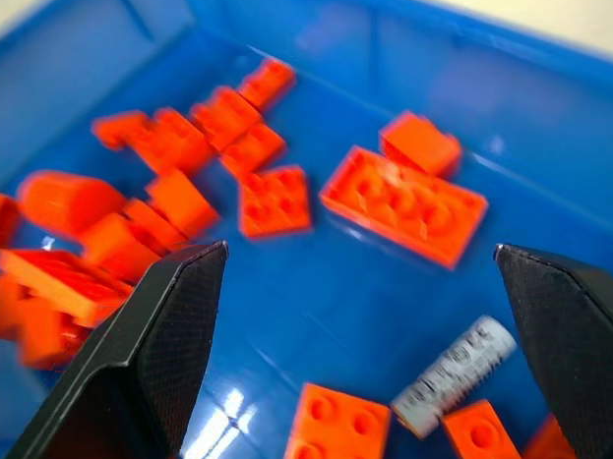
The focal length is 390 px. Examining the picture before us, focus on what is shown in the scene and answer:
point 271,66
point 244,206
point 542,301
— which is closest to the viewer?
point 542,301

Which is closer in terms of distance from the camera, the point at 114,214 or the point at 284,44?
the point at 114,214

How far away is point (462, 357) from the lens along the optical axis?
0.14 meters

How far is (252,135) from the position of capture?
8.08 inches

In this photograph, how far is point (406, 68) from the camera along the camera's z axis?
16.9 centimetres

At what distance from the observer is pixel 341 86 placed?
210mm

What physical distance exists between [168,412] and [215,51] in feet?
0.78

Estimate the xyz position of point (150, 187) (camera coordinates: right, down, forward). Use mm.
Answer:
(-78, -21, 193)

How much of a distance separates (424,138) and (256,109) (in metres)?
0.10

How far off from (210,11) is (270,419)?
0.783 feet

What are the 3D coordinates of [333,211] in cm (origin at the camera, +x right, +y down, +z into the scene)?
(1.2, -0.8, 17.7)

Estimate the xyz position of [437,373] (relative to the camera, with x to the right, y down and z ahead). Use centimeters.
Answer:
(4.6, 5.1, 13.7)

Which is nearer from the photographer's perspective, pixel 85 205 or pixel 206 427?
pixel 206 427

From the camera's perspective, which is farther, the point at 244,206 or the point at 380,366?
the point at 244,206

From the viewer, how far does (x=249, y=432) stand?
0.15 metres

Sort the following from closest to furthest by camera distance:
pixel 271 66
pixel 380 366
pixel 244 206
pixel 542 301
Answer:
pixel 542 301 → pixel 380 366 → pixel 244 206 → pixel 271 66

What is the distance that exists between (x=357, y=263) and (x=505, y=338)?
0.06 metres

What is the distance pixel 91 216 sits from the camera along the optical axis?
0.626ft

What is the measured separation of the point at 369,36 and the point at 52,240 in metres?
0.19

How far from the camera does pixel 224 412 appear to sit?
152 millimetres

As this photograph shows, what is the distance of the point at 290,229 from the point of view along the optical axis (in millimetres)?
177

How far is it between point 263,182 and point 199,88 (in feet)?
0.31

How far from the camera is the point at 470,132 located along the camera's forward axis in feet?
0.56
